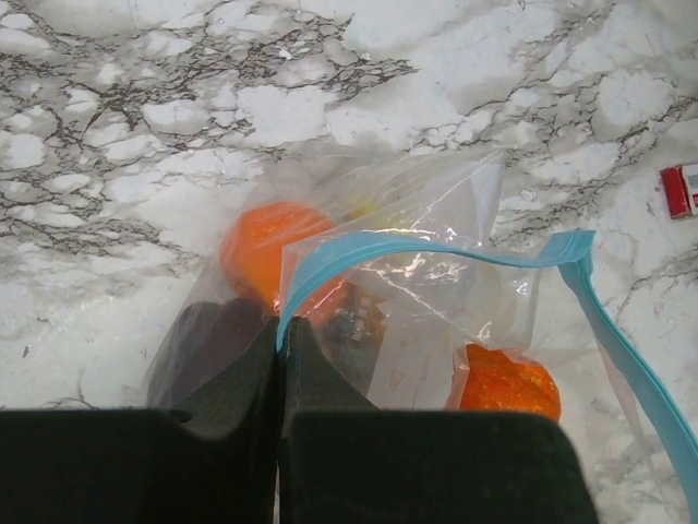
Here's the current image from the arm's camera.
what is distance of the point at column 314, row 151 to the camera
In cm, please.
30.1
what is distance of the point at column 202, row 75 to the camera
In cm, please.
28.9
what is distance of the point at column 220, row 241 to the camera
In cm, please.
27.9
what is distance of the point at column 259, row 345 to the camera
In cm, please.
11.4
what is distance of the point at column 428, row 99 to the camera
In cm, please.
32.6
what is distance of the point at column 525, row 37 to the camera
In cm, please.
35.2
